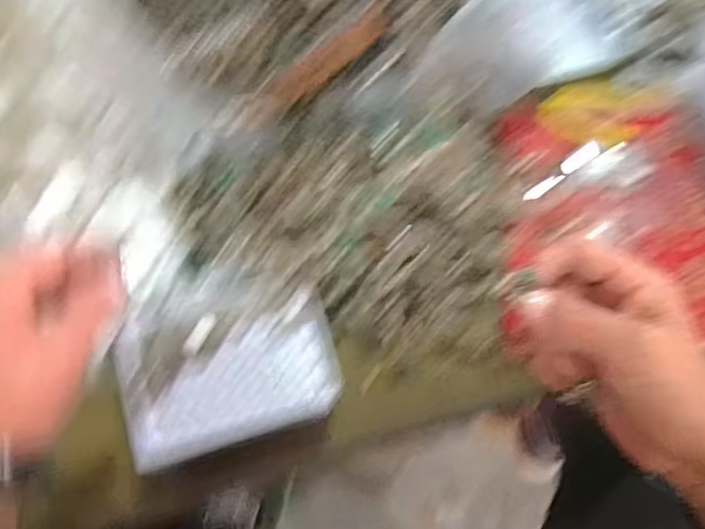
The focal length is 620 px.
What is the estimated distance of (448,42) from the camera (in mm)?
444

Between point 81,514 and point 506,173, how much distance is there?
0.38 m

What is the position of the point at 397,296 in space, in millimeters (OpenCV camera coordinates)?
(32, 23, 438)

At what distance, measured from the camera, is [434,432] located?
79.6 centimetres

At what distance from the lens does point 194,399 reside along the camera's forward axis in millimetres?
411

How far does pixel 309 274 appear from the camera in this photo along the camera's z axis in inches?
17.05

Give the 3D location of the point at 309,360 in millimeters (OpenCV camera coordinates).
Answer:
(-30, 66, 422)

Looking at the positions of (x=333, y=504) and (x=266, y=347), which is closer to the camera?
(x=266, y=347)

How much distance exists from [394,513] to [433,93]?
748mm

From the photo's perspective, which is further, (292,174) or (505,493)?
(505,493)

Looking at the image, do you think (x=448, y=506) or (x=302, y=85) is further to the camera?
(x=448, y=506)

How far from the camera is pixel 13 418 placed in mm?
263

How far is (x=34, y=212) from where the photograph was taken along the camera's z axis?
42.5 centimetres

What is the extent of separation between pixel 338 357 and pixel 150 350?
128 mm

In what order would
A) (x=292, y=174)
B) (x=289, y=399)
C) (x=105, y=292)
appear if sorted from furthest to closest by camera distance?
(x=292, y=174) → (x=289, y=399) → (x=105, y=292)

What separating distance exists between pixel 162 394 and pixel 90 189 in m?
0.16

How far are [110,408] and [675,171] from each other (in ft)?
1.51

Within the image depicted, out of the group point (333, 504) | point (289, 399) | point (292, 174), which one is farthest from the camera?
point (333, 504)

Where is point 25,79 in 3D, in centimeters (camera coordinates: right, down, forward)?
(-24.2, -13.7, 46.6)

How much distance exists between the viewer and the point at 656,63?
511 mm

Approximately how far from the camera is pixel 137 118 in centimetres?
46.3

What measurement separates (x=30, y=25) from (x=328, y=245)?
26.9 centimetres

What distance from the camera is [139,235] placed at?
17.72 inches
